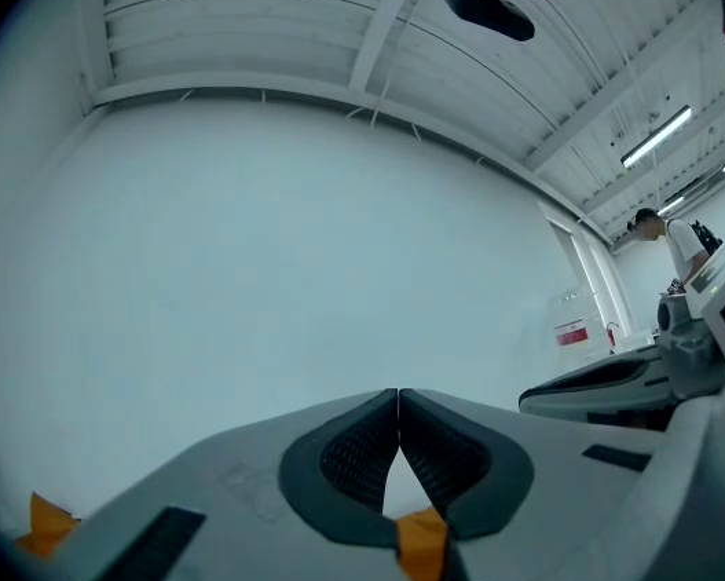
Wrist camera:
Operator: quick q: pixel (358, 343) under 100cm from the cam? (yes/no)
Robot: Yes
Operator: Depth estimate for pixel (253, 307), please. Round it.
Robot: Around 55cm.
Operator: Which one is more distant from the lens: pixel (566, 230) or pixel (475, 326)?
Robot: Pixel (566, 230), I'd say.
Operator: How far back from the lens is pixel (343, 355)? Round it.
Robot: Its depth is about 57cm.
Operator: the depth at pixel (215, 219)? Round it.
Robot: It's about 61cm away.
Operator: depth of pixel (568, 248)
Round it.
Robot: Somewhere near 190cm.
